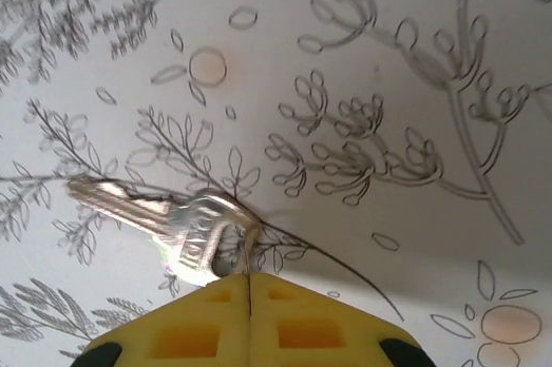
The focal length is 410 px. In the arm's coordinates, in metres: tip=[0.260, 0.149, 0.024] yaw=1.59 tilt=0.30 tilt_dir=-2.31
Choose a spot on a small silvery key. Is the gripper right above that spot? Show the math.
Small silvery key: pixel (188, 229)
Going straight down, the gripper lands at: (260, 261)
Error right in the image ≈ -0.019 m
Error up in the image ≈ 0.007 m
Image right, in the arm's axes = (cos(yaw), sin(yaw)) = (cos(1.59), sin(1.59)) = (-0.019, 1.000)
Image up, in the arm's axes = (-sin(yaw), cos(yaw)) = (-1.000, -0.019)
Move = error right × image right + error up × image up = -0.019 × (-0.019, 1.000) + 0.007 × (-1.000, -0.019) = (-0.007, -0.019) m
Goal = tip + move = (0.260, 0.149) + (-0.007, -0.019) = (0.253, 0.130) m
Length of the move = √((-0.007)² + (-0.019)²) = 0.02025 m
Lined up (within 0.02 m)? 0.02025 ≥ 0.02, so no
